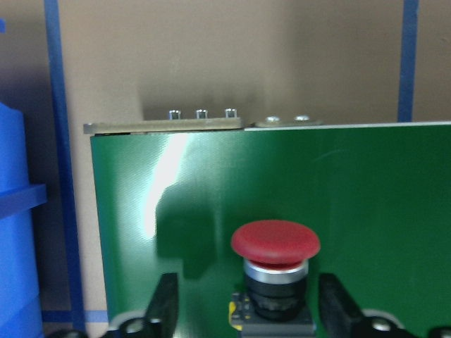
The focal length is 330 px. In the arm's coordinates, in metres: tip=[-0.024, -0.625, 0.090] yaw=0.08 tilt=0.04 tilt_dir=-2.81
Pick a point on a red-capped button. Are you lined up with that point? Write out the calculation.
Red-capped button: at (276, 242)
Going straight down, the gripper lands at: (252, 287)
Error right in the image ≈ 0.012 m
Error up in the image ≈ 0.023 m
Image right, in the arm's axes = (cos(yaw), sin(yaw)) = (cos(0.08), sin(0.08)) = (0.997, 0.080)
Image up, in the arm's axes = (-sin(yaw), cos(yaw)) = (-0.080, 0.997)
Move = error right × image right + error up × image up = 0.012 × (0.997, 0.080) + 0.023 × (-0.080, 0.997) = (0.010, 0.024) m
Goal = tip + move = (-0.024, -0.625) + (0.010, 0.024) = (-0.014, -0.601) m
Length of the move = √(0.010² + 0.024²) = 0.026 m
Lined up (within 0.02 m)? 0.026 ≥ 0.02, so no
